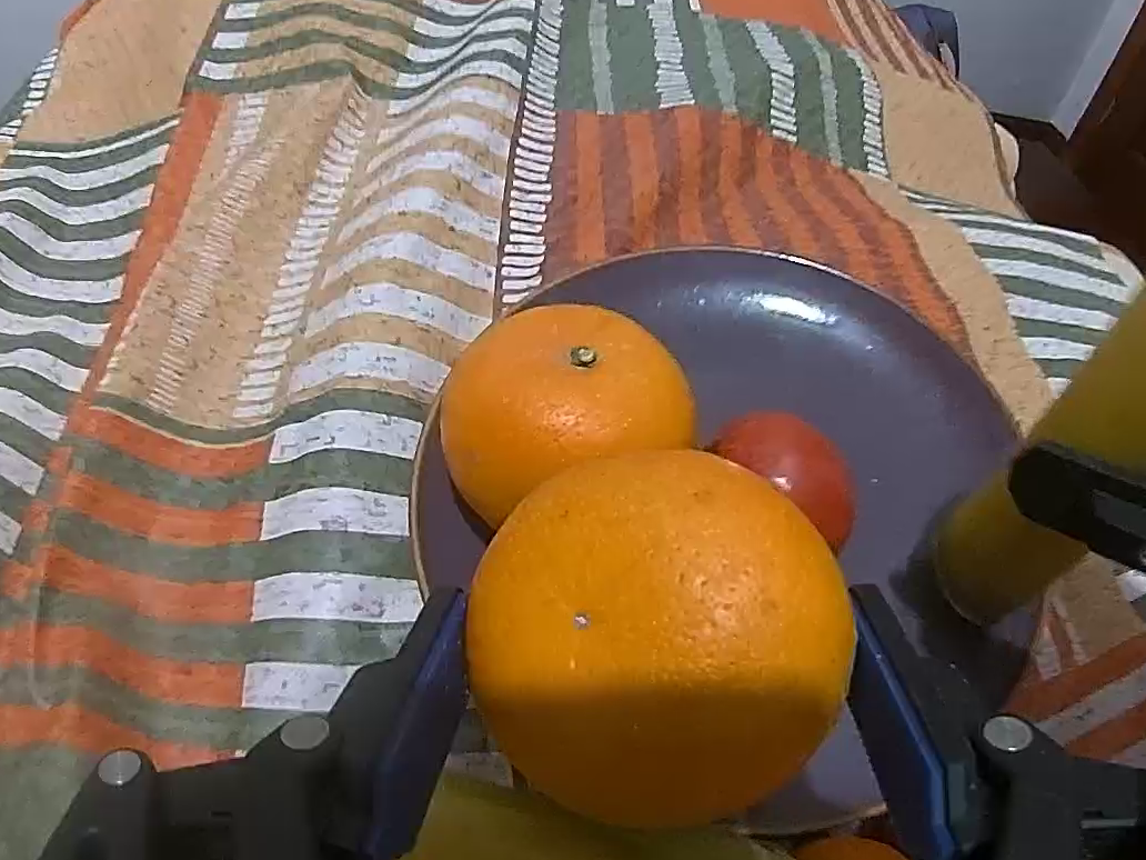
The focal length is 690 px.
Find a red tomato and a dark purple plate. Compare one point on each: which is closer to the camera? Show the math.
Red tomato: pixel (777, 445), depth ≈ 16.9 cm
Dark purple plate: pixel (765, 329), depth ≈ 23.7 cm
Comparison: 16.9 < 23.7
Answer: red tomato
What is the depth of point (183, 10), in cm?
26.4
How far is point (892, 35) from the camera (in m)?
0.46
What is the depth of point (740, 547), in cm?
9.6
